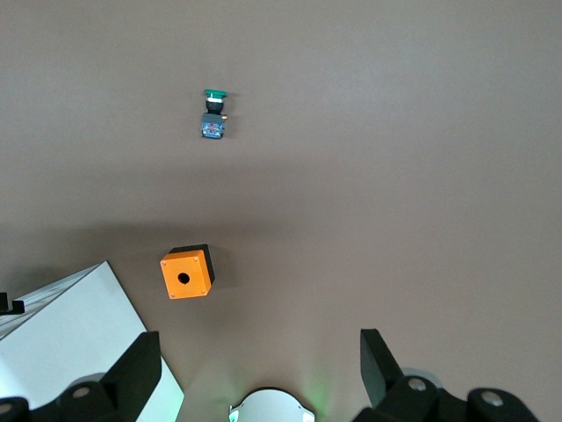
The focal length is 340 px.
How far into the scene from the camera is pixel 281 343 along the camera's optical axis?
71.1 centimetres

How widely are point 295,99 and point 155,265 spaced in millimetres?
418

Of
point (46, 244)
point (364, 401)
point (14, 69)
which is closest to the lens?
point (14, 69)

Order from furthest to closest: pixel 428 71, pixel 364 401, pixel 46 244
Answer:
pixel 364 401 > pixel 46 244 > pixel 428 71

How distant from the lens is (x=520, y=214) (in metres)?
0.610

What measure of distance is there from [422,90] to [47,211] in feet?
2.396

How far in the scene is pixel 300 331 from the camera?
0.701 metres

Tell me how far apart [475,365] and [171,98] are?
2.605 feet

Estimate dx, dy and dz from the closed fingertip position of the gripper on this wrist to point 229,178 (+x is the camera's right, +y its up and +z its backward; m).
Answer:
(-0.087, 0.123, -0.460)

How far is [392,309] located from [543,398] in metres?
0.386

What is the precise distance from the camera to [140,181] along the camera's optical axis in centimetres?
63.5

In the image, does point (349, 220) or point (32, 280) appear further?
point (32, 280)

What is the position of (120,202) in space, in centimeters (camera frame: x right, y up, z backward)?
(-31.1, 1.9, -64.8)

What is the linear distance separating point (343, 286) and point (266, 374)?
0.269 metres

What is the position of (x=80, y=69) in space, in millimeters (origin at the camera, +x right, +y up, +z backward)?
(-353, 250, -587)

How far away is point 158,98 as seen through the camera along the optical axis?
0.592 m

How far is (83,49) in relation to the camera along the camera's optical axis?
1.895 ft

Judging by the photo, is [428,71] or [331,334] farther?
[331,334]

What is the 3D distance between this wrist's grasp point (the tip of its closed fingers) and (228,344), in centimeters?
60.7

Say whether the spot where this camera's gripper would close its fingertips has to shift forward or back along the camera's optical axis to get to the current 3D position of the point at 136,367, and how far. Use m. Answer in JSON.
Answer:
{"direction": "back", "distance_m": 0.039}

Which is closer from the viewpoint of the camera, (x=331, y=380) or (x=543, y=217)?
(x=543, y=217)

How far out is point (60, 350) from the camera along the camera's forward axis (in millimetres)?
494

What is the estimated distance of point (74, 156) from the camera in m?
0.629

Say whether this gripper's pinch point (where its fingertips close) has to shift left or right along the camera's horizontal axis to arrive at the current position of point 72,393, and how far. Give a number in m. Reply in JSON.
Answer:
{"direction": "left", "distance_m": 0.053}

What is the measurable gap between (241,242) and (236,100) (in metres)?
0.260

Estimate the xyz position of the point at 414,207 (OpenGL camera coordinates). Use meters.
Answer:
(0.239, 0.008, -0.618)

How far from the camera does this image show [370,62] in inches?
21.94
